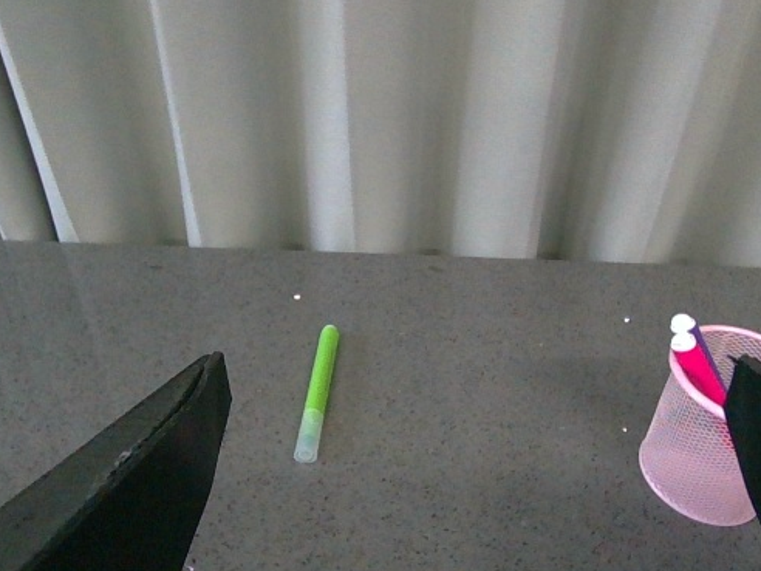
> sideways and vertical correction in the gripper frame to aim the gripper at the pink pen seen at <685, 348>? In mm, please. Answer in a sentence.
Shift 158 millimeters right and 172 millimeters down.
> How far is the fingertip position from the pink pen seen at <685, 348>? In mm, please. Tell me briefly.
321 millimeters from the fingertips.
